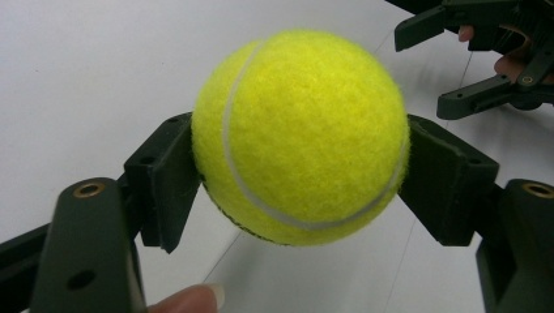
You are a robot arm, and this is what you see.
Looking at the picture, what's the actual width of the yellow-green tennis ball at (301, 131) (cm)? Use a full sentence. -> Side to side, the width of the yellow-green tennis ball at (301, 131) is about 6.5 centimeters.
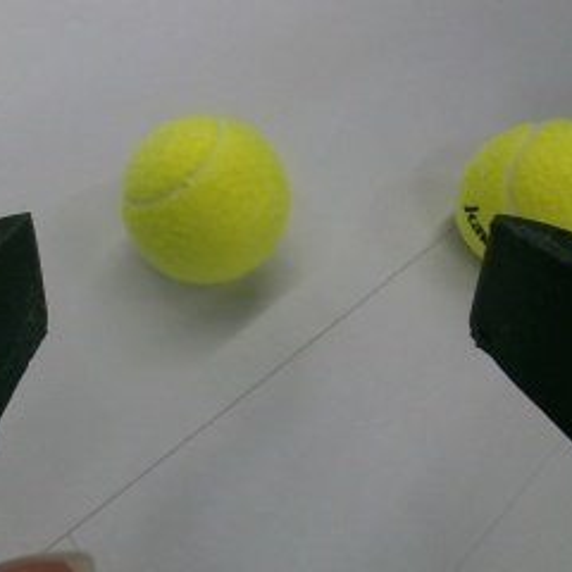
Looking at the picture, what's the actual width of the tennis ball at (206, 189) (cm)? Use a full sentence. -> Side to side, the width of the tennis ball at (206, 189) is about 6.2 centimeters.
